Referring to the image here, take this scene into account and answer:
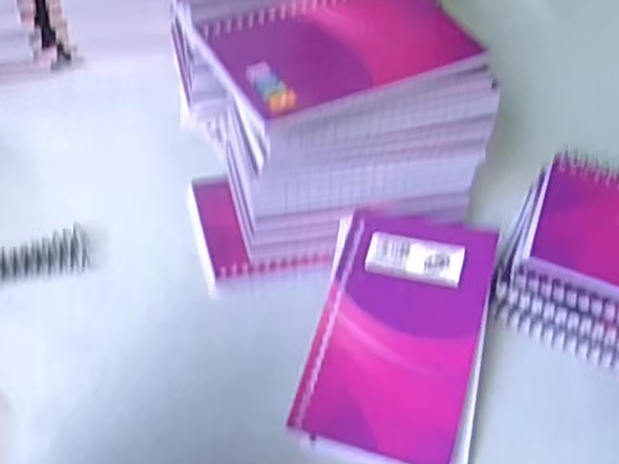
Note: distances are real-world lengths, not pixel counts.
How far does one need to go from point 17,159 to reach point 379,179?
0.229 metres

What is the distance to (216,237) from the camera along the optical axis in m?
0.405

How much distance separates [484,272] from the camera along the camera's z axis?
367mm

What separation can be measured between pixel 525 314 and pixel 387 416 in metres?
0.099

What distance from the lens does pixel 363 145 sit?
0.371 meters

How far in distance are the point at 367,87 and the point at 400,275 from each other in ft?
0.342

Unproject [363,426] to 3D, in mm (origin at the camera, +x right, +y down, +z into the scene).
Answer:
(26, 95, 343)

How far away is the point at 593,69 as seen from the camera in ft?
2.395

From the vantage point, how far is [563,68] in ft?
2.478

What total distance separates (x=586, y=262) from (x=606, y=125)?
1.364 feet

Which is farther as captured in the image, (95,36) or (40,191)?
(95,36)

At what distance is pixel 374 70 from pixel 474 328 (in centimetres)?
13.8

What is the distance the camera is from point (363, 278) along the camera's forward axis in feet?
1.250

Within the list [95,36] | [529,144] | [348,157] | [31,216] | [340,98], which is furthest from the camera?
[529,144]

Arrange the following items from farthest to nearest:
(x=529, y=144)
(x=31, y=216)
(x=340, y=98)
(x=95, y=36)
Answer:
(x=529, y=144) > (x=95, y=36) > (x=31, y=216) > (x=340, y=98)

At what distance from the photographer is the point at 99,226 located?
41.5 cm

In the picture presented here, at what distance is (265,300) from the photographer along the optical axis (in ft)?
1.269

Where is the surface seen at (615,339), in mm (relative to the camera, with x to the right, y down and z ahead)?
(156, 55, 370)

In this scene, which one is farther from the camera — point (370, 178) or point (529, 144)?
point (529, 144)

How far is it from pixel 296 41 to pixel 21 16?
205mm

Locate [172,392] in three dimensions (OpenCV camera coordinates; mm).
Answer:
(-71, 83, 358)

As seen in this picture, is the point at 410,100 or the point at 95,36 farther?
the point at 95,36

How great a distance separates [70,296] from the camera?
0.386m
